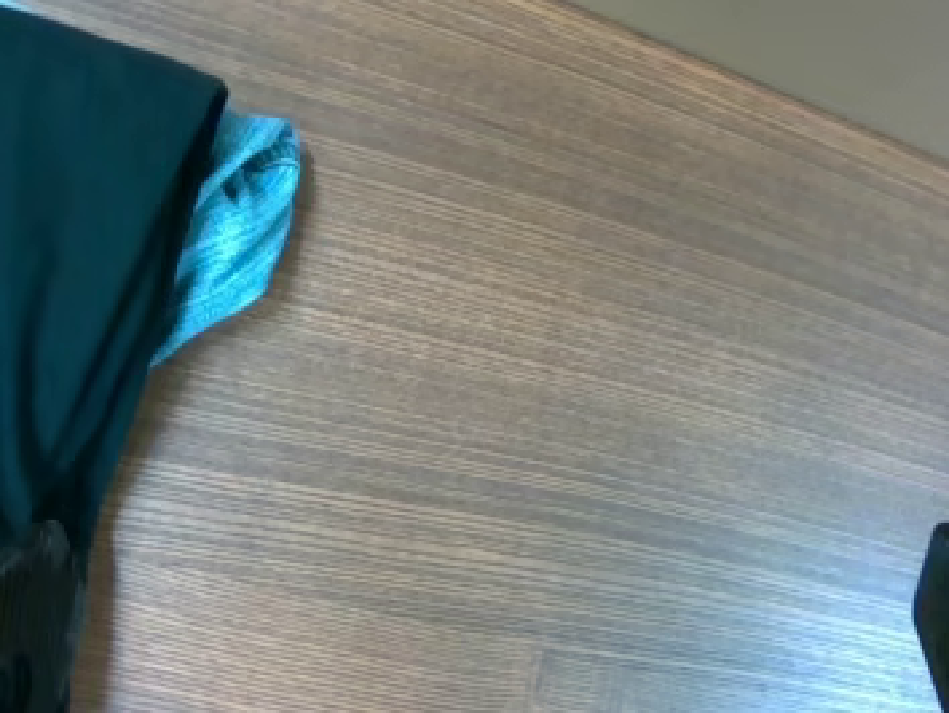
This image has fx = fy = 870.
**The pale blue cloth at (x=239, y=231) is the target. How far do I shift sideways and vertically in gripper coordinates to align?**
left by 0.095 m / down by 0.056 m

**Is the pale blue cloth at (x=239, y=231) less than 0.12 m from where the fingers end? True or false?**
false

